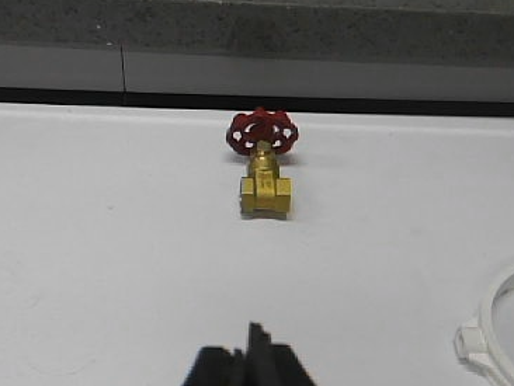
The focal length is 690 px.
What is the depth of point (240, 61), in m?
0.535
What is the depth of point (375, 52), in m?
0.521
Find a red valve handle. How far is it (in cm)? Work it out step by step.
Location: (256, 127)
Edge pixels: (227, 132), (296, 129)
Apparent size = sqrt((296 - 227)^2 + (132 - 129)^2) = 69 px
Physical size: about 5.0 cm
Depth = focal length * physical size / apparent size = 690 * 5.0 / 69 = 50.0 cm
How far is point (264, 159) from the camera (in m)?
0.482
